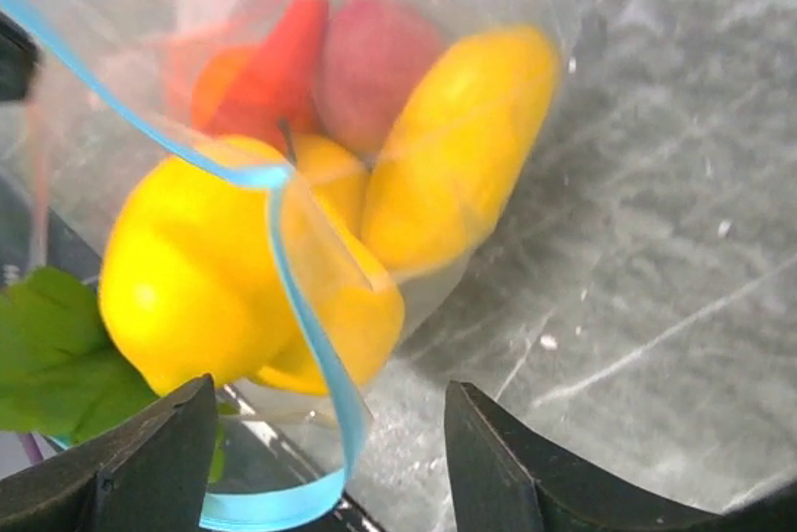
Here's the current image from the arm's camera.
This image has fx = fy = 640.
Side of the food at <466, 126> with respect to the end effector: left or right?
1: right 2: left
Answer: 1
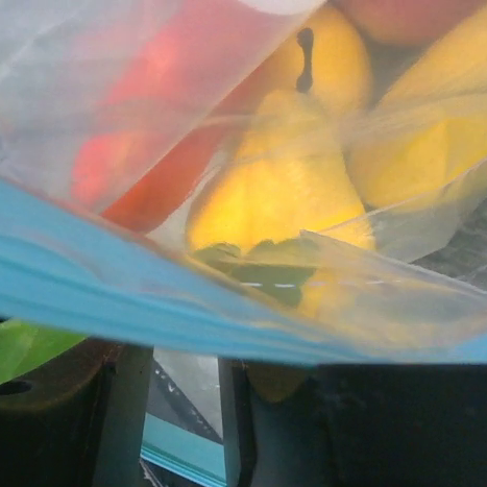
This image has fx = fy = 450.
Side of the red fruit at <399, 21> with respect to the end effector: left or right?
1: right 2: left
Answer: 1
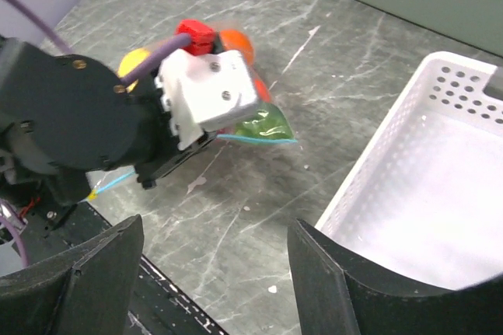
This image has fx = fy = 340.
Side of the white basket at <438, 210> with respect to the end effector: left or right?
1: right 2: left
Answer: 1
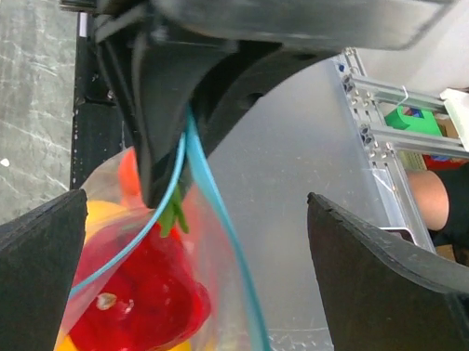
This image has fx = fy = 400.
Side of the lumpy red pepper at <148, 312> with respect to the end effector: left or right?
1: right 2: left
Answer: 2
